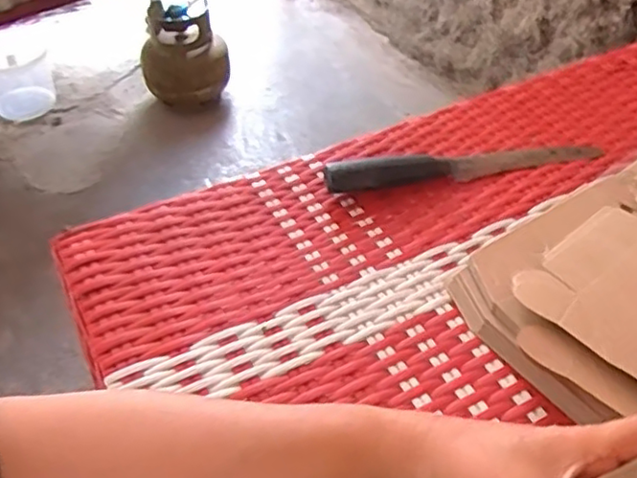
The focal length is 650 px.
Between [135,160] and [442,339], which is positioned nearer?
[442,339]

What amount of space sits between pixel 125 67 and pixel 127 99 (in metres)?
0.20

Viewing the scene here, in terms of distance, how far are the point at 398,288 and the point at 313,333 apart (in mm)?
74

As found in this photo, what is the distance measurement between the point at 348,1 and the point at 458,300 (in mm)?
2002

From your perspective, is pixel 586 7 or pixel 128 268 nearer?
pixel 128 268

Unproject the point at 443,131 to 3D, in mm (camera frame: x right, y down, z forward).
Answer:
(116, -101, 604)

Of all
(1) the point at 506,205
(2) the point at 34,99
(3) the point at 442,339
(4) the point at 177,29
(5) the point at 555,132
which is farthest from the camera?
(2) the point at 34,99

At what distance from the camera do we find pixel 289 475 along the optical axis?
32.0cm

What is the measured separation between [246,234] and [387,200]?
4.69 inches

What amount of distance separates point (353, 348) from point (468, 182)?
195 millimetres

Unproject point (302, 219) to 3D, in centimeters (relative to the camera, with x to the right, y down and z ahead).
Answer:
(-1.3, -1.6, 51.4)

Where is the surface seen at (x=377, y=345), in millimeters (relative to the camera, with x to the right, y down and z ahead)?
(39, 71, 439)

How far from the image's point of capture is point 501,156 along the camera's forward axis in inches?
22.50

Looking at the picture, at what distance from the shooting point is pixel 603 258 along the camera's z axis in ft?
1.47

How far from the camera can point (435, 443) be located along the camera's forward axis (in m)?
0.31

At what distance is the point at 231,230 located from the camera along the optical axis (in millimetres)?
503

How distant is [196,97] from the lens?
1.83 m

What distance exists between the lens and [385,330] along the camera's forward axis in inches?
17.65

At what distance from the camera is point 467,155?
1.854 feet

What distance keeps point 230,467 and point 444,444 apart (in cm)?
10.2

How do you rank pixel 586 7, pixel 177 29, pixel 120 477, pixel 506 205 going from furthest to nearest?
pixel 177 29
pixel 586 7
pixel 506 205
pixel 120 477

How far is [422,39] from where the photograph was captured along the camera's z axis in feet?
6.64

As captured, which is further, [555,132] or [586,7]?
[586,7]
